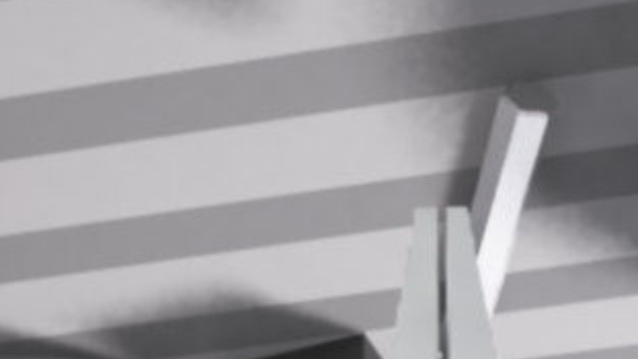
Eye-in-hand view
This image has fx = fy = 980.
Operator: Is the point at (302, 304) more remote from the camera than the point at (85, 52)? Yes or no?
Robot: Yes
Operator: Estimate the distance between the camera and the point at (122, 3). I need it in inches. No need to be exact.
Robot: 5 in
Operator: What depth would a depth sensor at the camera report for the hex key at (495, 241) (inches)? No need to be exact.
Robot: 6 in
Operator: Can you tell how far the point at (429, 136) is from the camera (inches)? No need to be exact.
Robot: 6 in
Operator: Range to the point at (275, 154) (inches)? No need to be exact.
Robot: 6 in
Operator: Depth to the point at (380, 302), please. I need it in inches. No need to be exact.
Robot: 7 in
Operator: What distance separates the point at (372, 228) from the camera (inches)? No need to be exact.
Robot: 7 in
